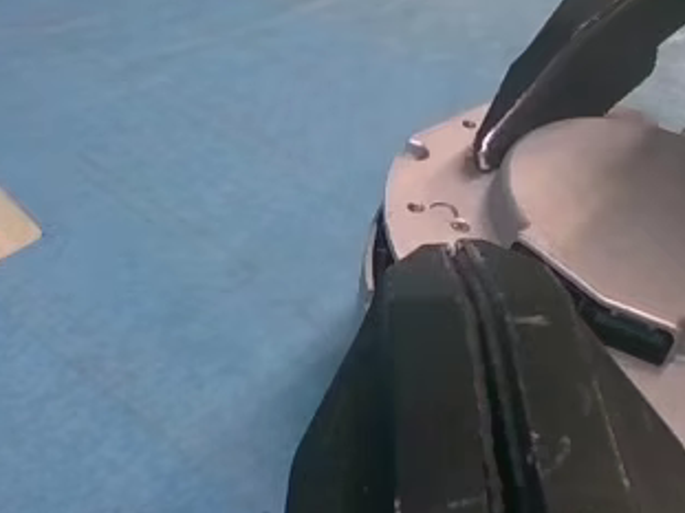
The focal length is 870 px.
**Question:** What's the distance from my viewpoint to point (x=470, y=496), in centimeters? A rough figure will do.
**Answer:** Its depth is about 6 cm.

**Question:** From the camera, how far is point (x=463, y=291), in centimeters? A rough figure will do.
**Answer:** Looks like 8 cm.

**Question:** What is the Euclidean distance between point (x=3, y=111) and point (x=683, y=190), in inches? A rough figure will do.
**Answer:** About 7 in, straight-line.

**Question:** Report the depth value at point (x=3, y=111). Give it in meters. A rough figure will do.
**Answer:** That's 0.23 m.

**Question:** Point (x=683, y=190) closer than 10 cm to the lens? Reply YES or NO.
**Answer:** NO

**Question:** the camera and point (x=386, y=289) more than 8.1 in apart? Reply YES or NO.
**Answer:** NO

